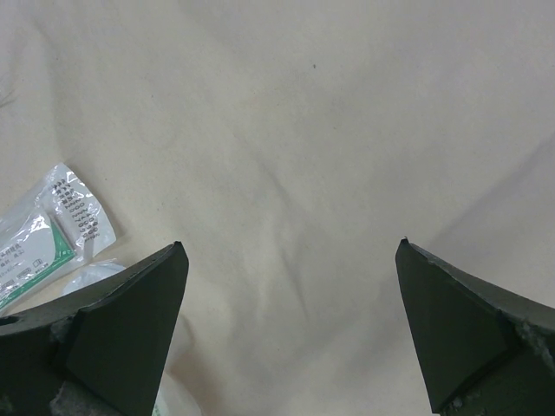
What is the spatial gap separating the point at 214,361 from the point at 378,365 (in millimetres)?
106

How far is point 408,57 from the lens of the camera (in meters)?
0.243

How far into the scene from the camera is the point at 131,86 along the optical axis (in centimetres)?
24.2

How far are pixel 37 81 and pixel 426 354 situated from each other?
26.6 centimetres

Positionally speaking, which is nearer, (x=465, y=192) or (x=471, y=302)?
(x=471, y=302)

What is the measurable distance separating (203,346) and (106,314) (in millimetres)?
165

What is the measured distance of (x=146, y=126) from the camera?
9.51 inches

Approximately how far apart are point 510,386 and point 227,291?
0.188 meters

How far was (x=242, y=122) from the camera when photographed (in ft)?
0.795

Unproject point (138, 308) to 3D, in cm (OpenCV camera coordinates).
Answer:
(-3.8, 2.8, 10.5)

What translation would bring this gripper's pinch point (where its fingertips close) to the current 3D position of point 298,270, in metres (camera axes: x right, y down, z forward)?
(0.009, 0.023, 0.092)

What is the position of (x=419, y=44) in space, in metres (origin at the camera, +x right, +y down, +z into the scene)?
(0.094, -0.108, 0.244)

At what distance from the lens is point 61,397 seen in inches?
2.83

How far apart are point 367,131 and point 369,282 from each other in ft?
0.324

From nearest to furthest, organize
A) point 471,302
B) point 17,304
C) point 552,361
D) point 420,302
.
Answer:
point 552,361, point 471,302, point 420,302, point 17,304

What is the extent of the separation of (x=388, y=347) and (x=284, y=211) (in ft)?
0.372

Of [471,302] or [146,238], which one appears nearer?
[471,302]

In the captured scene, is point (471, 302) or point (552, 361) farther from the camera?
point (471, 302)

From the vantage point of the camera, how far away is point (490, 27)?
0.801ft

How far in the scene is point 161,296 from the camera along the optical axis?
0.401ft

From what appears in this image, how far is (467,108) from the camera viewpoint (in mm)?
243

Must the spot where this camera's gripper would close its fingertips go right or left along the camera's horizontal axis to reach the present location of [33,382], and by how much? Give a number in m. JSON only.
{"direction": "left", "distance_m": 0.047}

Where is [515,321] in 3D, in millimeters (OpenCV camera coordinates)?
(46, 22, 70)

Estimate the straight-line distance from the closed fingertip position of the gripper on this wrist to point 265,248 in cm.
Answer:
9.4

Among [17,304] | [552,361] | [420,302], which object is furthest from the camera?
[17,304]

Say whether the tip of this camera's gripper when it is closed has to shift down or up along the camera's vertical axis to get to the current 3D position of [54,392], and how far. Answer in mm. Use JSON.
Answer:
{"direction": "down", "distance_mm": 17}

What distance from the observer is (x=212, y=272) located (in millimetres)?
241
